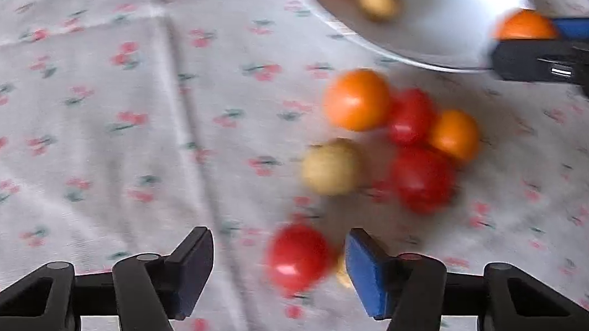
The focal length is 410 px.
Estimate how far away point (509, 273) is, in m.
0.09
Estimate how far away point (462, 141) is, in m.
0.20
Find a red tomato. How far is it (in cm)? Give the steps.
Location: (297, 257)
Endpoints: (271, 280), (323, 236)
Size in the image = sqrt((323 - 271)^2 + (280 - 236)^2) = 68 px
True size: about 3.0 cm
Depth = focal length * true size / size in the image = 410 * 3.0 / 68 = 18.1 cm
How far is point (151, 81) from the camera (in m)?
0.21
